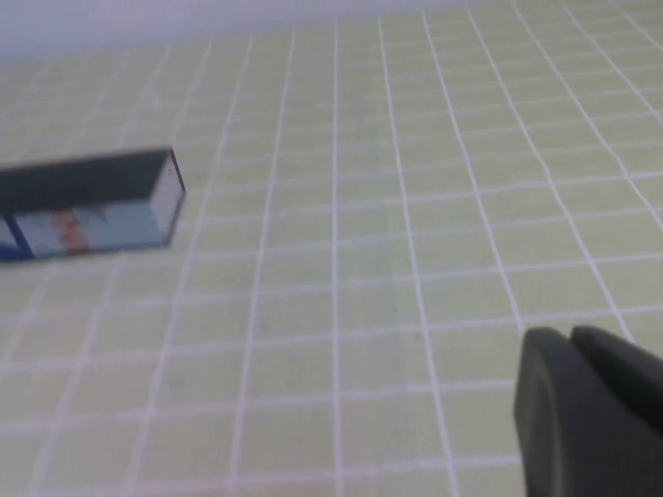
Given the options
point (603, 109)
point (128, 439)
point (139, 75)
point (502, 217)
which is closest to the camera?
point (128, 439)

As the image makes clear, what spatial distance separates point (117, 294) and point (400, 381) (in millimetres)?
193

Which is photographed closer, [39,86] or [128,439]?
[128,439]

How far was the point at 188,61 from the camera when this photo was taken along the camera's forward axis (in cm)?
70.1

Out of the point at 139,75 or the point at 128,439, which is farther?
the point at 139,75

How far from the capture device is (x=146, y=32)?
0.756 meters

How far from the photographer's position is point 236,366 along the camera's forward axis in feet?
1.087

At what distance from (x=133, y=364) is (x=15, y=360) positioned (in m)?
0.075

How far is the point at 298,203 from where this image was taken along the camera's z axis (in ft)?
1.435

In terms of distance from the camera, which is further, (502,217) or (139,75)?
(139,75)

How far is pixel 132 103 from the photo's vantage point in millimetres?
622

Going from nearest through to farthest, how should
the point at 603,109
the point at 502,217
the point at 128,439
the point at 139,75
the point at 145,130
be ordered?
the point at 128,439
the point at 502,217
the point at 603,109
the point at 145,130
the point at 139,75

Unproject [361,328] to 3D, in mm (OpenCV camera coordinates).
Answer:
(17, 36, 337)

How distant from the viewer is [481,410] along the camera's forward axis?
0.284m

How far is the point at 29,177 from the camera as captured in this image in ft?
1.467

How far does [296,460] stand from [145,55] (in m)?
0.598

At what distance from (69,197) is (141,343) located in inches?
5.03

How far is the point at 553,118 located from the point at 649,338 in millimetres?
226

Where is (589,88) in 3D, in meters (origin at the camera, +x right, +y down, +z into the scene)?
(0.209, -0.139, 0.509)

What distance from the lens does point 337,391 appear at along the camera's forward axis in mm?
306

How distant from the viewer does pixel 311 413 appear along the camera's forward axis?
0.299 m

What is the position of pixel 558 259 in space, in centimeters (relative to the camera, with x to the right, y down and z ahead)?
(12.8, -0.1, 35.3)

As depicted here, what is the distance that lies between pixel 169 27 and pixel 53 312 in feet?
1.564
